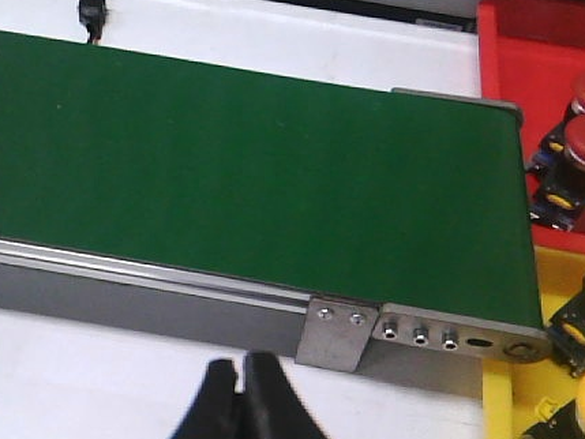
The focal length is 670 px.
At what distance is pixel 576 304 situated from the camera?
1.192ft

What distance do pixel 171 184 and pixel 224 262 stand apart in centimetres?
5.5

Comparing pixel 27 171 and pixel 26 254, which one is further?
pixel 27 171

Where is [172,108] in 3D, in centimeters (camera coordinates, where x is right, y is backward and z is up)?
(-6.8, -38.0, 6.3)

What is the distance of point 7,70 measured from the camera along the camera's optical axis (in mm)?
382

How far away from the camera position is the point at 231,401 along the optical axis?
0.094 m

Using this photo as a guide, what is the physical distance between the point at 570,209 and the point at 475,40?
0.207 meters

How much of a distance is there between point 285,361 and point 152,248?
4.08 inches

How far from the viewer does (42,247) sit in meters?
0.315

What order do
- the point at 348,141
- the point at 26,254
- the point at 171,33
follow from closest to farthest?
1. the point at 26,254
2. the point at 348,141
3. the point at 171,33

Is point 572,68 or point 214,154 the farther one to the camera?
point 572,68

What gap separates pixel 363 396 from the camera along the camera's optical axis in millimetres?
364

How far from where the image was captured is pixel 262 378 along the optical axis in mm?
102

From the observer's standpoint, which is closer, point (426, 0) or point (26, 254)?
point (26, 254)

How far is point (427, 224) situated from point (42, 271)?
0.196 m

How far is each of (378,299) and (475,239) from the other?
0.215 feet

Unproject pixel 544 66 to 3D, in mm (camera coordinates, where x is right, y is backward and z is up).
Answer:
(197, -551, 120)

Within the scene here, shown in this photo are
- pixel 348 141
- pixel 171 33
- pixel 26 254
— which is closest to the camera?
pixel 26 254

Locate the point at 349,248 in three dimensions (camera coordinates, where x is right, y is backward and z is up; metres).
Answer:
(0.028, -0.336, -0.015)

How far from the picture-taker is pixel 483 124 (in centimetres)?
40.1

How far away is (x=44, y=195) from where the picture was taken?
0.332 metres

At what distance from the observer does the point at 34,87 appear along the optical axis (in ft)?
1.234

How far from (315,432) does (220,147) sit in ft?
0.951
